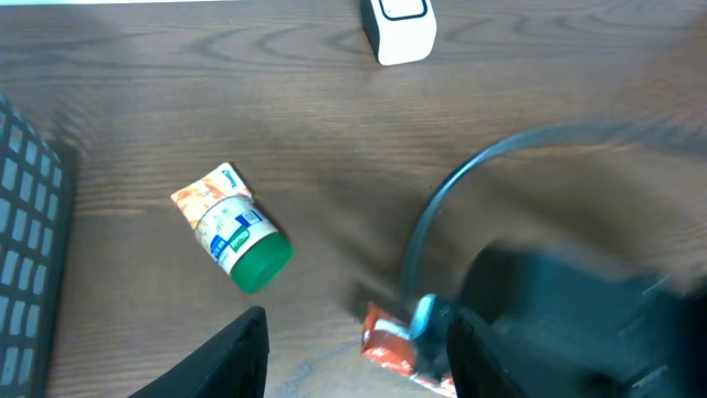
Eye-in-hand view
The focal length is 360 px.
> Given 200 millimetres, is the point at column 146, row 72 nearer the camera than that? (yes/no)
No
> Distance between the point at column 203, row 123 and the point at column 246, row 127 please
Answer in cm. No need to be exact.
6 centimetres
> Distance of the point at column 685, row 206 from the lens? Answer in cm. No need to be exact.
52 centimetres
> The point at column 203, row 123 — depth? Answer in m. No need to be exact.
0.47 metres
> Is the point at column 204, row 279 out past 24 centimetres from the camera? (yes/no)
Yes
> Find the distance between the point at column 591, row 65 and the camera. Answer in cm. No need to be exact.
62 centimetres
